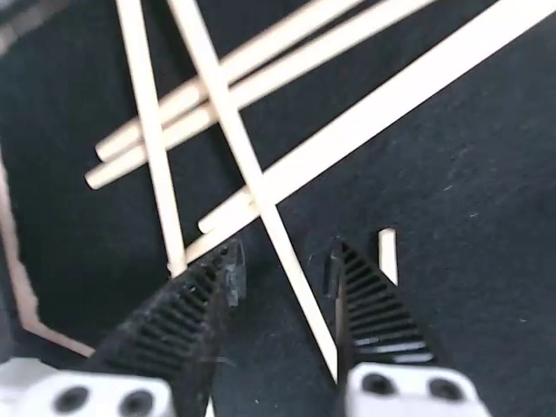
Q: Distance of the spot at x=90, y=286 from the lens? No need to be exact.
A: around 150mm
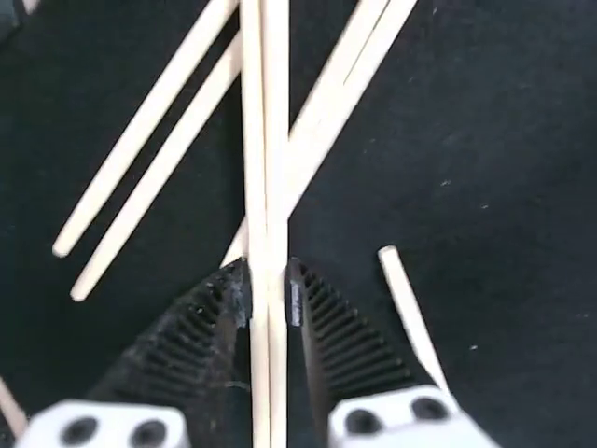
Q: Distance of the spot at x=371, y=43 from the lens? No need to be exact.
A: around 116mm
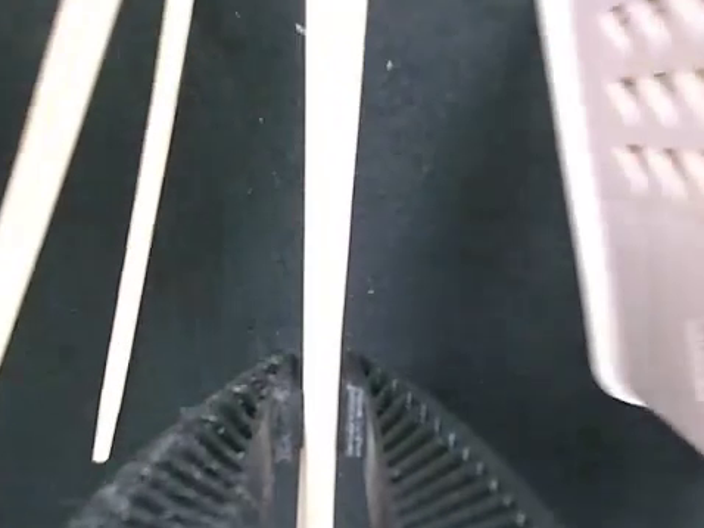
Q: Distance of the spot at x=255, y=77 from the lens? No need to be exact.
A: around 180mm
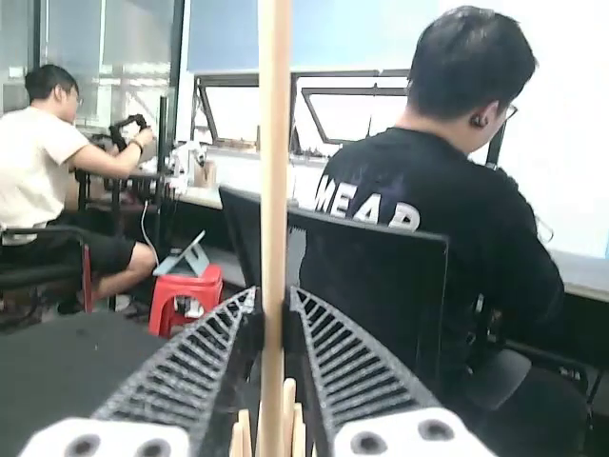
Q: Distance of the spot at x=408, y=333 from the lens? No need to be exact.
A: around 658mm
